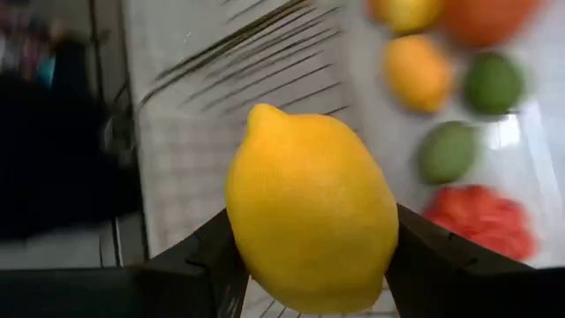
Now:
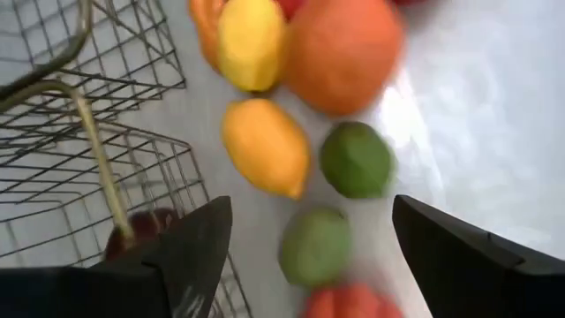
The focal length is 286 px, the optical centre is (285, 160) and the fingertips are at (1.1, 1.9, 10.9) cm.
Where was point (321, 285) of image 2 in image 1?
[446, 184]
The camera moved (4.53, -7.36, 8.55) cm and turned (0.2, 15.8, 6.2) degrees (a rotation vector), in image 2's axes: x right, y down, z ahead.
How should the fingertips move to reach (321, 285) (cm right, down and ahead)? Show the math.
Same point in image 1: (446, 184)
Lens distortion: small
With the camera's turn undone = (446, 184) rotated by (-0.2, -15.8, -6.2) degrees = (356, 171)
Parallax in y = 171 − 285 = -114 px
Pixels from centre = 171 − 160 = 11 px
Depth = (focal length × move down − pixels from centre × move ahead) / parallax = (286 × (-7.36) − 11 × 8.55) / (-114) = (-2104.96 − 94.05) / (-114) = -2199.01 / (-114) = 19.3 cm
Right of the camera = (x − centre x) × depth / focal length = (321 − 285) × 19.3 / 286 = 2.4 cm
Down from the camera = (y − centre y) × depth / focal length = (285 − 160) × 19.3 / 286 = 8.4 cm
Offset = (right, down, depth) − fingertips = (2.4, 8.4, 19.3) − (1.1, 1.9, 10.9) = (1.3, 6.5, 8.4) cm
Is that point where the fingertips would close? no
